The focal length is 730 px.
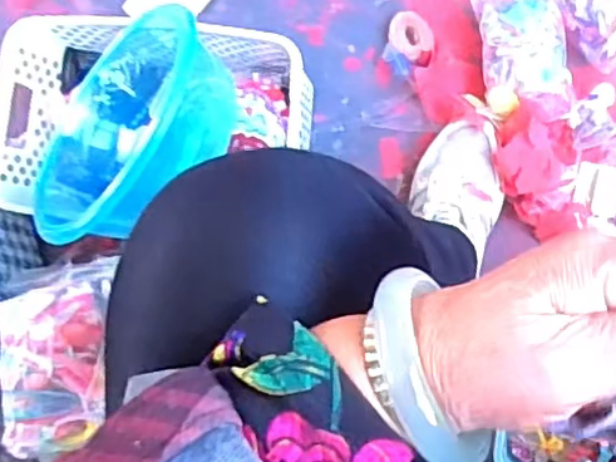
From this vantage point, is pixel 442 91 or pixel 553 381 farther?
pixel 442 91

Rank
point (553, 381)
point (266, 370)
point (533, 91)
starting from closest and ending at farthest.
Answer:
point (553, 381), point (266, 370), point (533, 91)

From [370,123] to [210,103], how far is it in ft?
0.584

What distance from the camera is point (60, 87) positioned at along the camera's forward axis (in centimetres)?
85.7

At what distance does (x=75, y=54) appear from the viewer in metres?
0.851

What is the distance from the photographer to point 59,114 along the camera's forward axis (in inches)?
33.89

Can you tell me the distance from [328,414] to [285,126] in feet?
1.630

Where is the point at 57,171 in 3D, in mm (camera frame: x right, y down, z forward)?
(-232, -58, 812)

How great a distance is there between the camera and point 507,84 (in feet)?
2.288

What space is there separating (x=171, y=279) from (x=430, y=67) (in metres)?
0.493

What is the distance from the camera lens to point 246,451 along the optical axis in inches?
9.74

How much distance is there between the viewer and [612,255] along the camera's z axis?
8.31 inches

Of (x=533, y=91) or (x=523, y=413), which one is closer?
(x=523, y=413)

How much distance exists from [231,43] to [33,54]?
0.215 meters

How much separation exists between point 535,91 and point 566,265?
0.513 metres

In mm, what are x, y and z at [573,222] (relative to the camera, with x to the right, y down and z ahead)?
(257, -8, 676)

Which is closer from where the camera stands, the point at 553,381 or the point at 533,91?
the point at 553,381

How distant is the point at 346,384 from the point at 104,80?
24.51 inches

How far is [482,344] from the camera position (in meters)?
0.216

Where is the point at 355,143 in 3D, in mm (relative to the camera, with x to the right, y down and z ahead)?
(55, -94, 801)

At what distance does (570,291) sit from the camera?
0.210 m

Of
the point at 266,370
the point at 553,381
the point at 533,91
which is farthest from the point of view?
the point at 533,91

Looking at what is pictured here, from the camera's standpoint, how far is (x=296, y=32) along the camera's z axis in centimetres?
83.2
